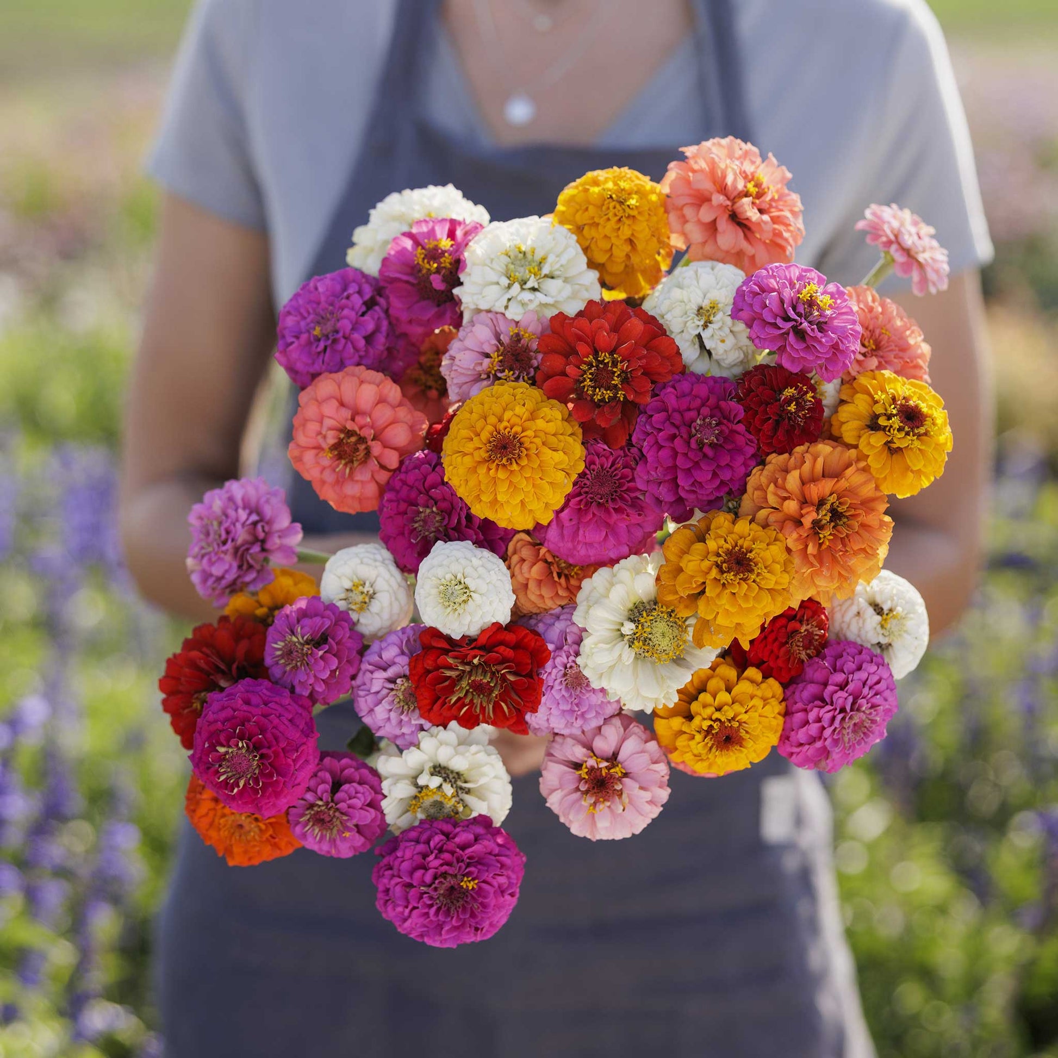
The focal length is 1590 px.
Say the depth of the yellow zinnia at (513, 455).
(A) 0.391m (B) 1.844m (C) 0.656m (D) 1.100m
C
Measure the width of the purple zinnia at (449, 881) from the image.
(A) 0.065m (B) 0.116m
A
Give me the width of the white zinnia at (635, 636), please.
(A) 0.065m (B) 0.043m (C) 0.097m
A
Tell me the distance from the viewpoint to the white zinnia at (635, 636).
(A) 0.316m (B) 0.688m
B
